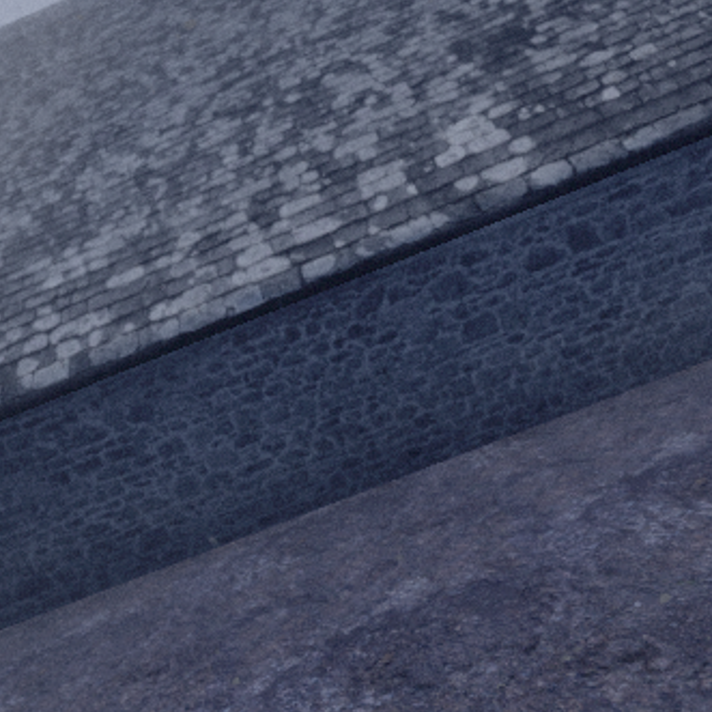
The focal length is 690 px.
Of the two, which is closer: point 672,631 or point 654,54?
point 672,631

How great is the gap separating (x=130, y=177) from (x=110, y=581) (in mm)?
5948

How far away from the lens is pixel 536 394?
30.3ft

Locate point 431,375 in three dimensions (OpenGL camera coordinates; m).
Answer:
(1.02, -0.31, -9.18)

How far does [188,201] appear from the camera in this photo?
1032cm

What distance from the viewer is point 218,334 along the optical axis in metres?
9.13

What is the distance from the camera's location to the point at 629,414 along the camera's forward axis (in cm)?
840

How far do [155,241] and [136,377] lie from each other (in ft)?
6.61

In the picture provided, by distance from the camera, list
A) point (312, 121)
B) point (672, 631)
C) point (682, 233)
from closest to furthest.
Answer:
point (672, 631) < point (682, 233) < point (312, 121)

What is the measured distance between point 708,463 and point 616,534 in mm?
1371

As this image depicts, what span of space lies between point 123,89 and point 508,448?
342 inches

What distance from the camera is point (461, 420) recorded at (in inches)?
365

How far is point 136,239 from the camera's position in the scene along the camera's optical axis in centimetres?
1014

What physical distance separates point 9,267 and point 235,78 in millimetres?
4485

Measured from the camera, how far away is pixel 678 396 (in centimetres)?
831

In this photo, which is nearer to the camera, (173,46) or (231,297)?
(231,297)

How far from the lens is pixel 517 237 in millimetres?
8923

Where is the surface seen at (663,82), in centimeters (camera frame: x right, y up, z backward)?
(391, 336, -914)

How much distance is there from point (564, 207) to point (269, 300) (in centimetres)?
385

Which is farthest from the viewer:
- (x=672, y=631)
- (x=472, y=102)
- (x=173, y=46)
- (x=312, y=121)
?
(x=173, y=46)

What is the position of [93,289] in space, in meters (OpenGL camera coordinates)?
(-3.53, 0.82, -9.81)

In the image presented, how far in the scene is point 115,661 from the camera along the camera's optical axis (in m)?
7.23
